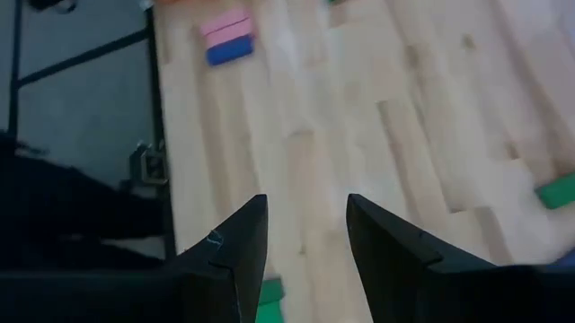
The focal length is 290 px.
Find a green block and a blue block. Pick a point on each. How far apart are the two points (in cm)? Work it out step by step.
Green block: pixel (555, 194), depth: about 29.6 cm
Blue block: pixel (234, 48), depth: about 44.3 cm
Offset in the image plane: about 40.8 cm
Depth offset = 44.3 - 29.6 = 14.7 cm
Straight-line distance = sqrt(offset in the image plane^2 + depth offset^2) = sqrt(40.8^2 + 14.7^2) = 43.4 cm
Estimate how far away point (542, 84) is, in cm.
33.0
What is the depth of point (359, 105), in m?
0.385
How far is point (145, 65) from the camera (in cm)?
51.1
